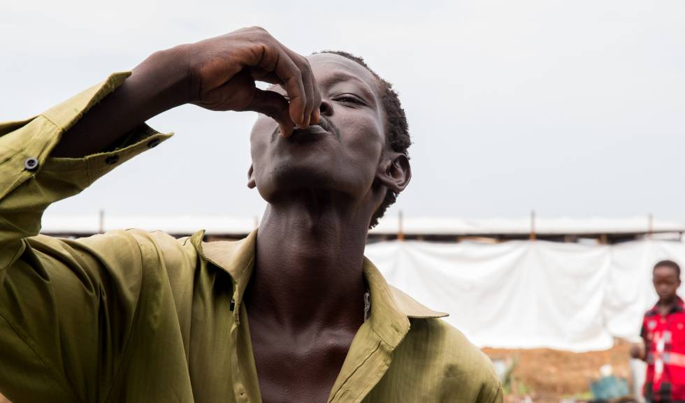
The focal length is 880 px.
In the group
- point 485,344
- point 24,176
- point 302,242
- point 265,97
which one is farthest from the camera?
point 485,344

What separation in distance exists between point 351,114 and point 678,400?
566 centimetres

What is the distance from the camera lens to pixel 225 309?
2314mm

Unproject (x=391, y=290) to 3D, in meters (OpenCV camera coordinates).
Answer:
(0.15, 0.27, 2.71)

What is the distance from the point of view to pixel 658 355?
288 inches

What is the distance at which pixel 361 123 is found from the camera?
104 inches

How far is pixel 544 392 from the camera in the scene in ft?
51.2

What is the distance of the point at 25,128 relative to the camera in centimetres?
171

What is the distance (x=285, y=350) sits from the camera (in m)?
2.37

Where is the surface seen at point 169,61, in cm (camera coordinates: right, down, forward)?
(-36, -30, 185)

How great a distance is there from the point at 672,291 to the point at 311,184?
5.99 m

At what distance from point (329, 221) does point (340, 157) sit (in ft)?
0.62

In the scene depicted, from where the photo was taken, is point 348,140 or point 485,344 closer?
point 348,140

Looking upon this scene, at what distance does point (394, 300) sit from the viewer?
2.59 metres

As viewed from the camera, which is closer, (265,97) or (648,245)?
(265,97)

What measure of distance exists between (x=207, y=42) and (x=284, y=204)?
2.37 feet

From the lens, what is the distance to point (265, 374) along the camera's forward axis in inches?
91.3

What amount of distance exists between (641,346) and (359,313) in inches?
225

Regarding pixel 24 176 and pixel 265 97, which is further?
pixel 265 97

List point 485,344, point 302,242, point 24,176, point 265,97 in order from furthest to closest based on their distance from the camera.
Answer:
point 485,344 → point 302,242 → point 265,97 → point 24,176

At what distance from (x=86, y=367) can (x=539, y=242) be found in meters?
14.0

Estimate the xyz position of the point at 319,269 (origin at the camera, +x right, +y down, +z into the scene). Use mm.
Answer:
(-67, 194, 2504)

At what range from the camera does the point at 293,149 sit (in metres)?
2.41
